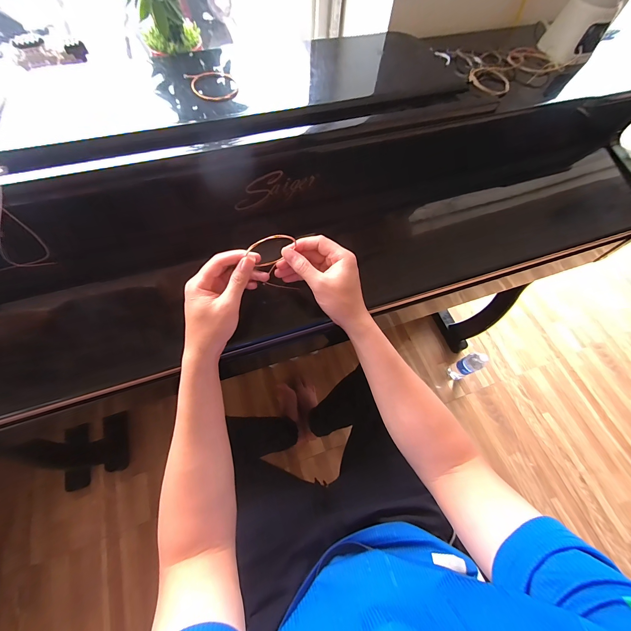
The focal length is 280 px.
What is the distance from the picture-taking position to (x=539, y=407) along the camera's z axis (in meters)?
1.115

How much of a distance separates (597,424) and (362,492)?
1.171 m

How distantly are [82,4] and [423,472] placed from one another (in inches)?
72.30

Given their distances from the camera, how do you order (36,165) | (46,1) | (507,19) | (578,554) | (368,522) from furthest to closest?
1. (46,1)
2. (507,19)
3. (368,522)
4. (36,165)
5. (578,554)

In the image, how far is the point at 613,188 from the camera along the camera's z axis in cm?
55.3

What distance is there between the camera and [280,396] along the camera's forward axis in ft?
3.474

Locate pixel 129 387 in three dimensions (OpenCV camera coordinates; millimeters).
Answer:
(-854, 332, 1307)

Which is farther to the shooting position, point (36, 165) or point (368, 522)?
point (368, 522)

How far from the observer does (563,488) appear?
100.4 cm

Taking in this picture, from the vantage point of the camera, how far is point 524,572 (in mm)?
252

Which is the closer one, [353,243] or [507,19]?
[507,19]

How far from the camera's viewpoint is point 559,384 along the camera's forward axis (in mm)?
1144

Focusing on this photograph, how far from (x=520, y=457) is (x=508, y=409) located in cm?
16.9

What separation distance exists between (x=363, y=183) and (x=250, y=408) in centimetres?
104.3

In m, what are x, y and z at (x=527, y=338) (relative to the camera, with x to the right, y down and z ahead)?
(0.923, 0.100, 1.236)

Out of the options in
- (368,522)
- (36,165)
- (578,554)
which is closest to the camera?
(578,554)

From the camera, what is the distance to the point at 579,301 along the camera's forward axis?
1310 millimetres

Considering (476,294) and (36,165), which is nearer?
(36,165)

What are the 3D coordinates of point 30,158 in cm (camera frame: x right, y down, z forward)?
(-33.6, -18.4, 33.5)

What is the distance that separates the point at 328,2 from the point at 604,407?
158.1 centimetres

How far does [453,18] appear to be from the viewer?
0.585 meters

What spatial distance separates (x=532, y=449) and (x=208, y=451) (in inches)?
48.12

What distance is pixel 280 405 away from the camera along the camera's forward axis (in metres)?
1.059
